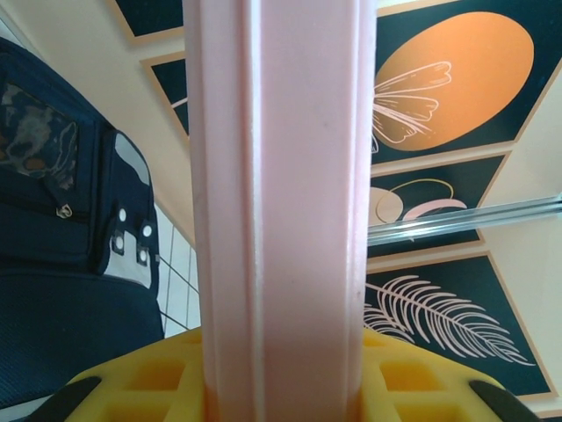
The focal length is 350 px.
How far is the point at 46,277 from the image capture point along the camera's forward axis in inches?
11.07

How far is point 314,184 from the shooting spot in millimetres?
49

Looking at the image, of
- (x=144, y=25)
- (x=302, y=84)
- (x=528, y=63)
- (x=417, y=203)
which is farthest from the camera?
(x=417, y=203)

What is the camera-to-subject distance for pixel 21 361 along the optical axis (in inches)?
9.72

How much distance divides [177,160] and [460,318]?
722 mm

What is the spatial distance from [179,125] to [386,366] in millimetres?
563

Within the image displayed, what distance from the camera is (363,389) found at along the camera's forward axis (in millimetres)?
61

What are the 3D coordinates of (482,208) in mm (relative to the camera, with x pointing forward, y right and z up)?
(901, 531, 11)

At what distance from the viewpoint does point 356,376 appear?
0.057 meters

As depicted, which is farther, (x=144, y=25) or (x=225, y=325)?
(x=144, y=25)

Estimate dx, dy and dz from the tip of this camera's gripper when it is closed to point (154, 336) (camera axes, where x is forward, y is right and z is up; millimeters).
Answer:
(326, -152, -115)

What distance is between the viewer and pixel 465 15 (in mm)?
456

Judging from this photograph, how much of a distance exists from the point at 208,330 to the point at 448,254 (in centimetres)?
95.4

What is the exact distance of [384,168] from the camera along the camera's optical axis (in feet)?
2.383

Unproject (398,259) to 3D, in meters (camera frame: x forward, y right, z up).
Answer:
(0.905, 0.310, -0.122)

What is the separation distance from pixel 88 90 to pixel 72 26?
0.089 meters

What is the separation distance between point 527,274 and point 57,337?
3.171 feet

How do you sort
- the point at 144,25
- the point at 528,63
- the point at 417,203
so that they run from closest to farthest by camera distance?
1. the point at 144,25
2. the point at 528,63
3. the point at 417,203

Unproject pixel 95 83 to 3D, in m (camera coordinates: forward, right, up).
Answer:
(0.484, -0.259, 0.183)

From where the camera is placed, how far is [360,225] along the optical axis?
0.168 feet

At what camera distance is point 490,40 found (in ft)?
1.607

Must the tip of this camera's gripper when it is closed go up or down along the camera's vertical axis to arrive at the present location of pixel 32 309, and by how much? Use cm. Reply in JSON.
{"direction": "down", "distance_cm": 4.0}

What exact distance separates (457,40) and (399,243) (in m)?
0.551

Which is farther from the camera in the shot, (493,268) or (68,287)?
(493,268)

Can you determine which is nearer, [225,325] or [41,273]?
[225,325]

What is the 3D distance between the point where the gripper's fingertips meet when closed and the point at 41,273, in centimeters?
26.8

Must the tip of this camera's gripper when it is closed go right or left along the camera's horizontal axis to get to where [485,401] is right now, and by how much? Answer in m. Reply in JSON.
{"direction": "right", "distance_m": 0.033}
